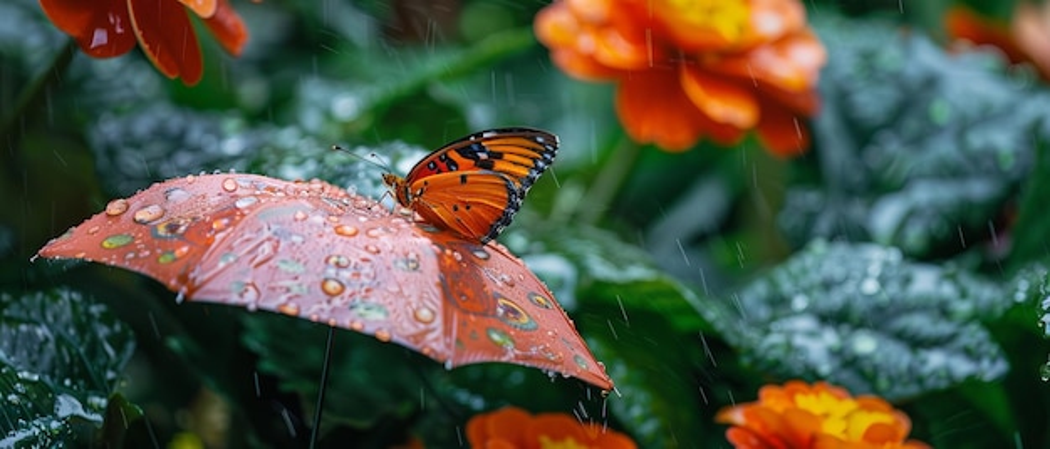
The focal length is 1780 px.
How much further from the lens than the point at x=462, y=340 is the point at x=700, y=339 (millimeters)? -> By about 215 mm.
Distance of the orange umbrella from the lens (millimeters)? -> Approximately 473 mm.
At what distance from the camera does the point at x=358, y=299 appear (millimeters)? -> The point at x=358, y=299 sits about 466 mm away.
